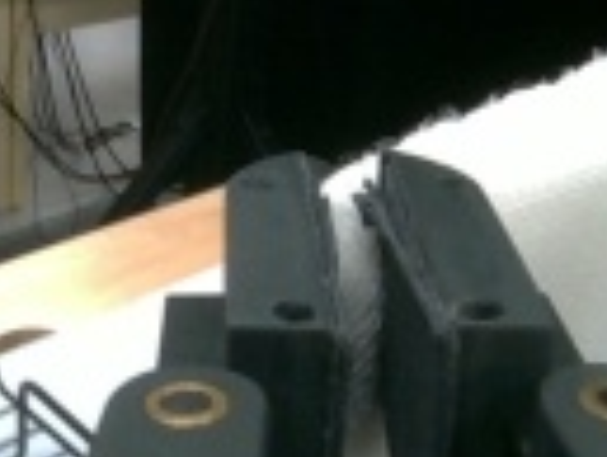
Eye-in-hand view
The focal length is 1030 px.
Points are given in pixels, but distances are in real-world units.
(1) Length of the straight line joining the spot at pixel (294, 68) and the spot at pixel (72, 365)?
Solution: 47.1 in
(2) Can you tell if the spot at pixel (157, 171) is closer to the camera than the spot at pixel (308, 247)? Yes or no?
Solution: no
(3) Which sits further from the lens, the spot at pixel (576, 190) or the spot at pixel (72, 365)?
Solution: the spot at pixel (72, 365)
